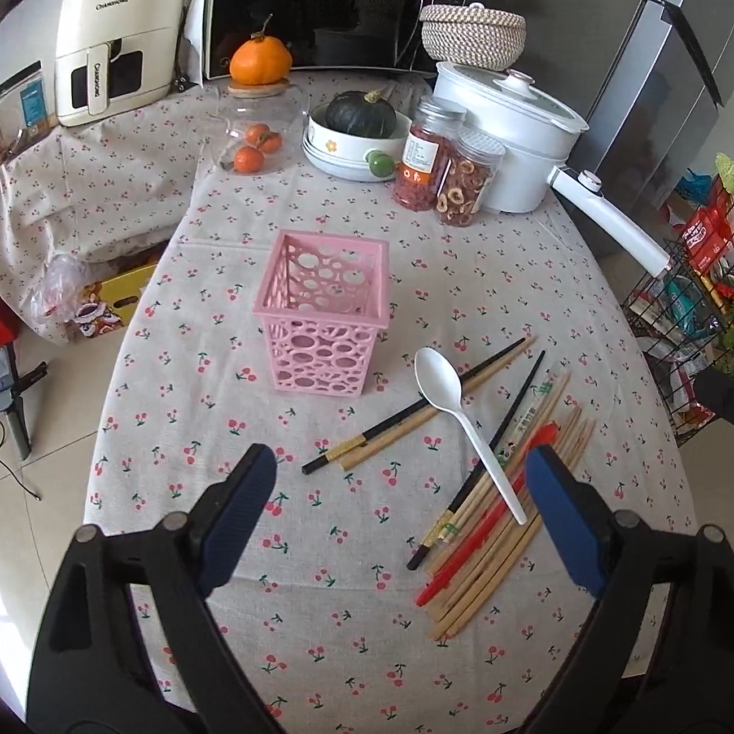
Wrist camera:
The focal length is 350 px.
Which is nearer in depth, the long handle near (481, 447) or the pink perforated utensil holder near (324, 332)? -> The pink perforated utensil holder is in front.
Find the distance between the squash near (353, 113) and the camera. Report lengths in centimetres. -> I'd estimate 36.4 centimetres.
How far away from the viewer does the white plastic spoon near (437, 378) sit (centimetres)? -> It's 27.8 centimetres away.
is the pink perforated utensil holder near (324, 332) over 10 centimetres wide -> no
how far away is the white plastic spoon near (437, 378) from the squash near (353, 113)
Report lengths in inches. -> I get 13.8 inches.
